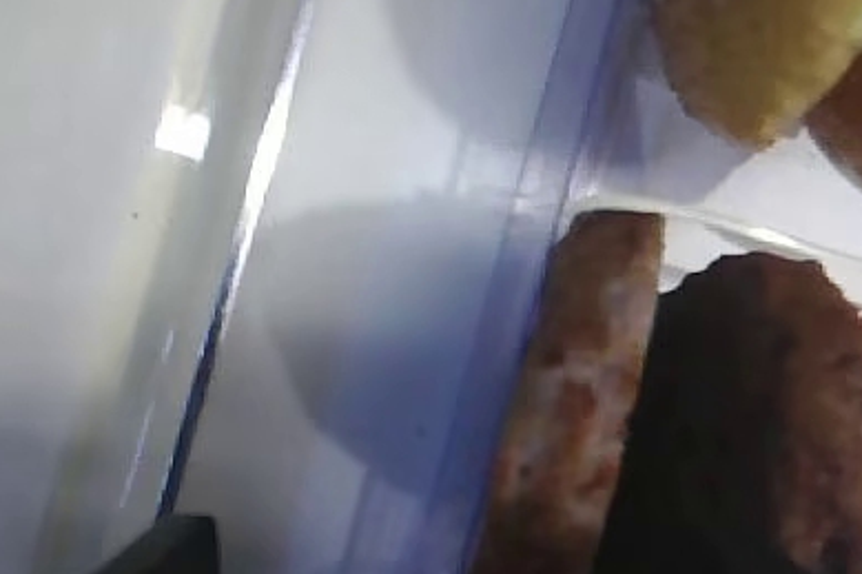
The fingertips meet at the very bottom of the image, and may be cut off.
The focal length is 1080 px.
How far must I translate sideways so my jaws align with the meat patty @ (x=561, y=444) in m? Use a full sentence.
The left-right offset of the meat patty @ (x=561, y=444) with respect to the end effector is 0.011 m to the right.
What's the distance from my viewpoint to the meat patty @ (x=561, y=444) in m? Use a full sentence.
Relative to the camera, the meat patty @ (x=561, y=444) sits at a depth of 0.120 m.
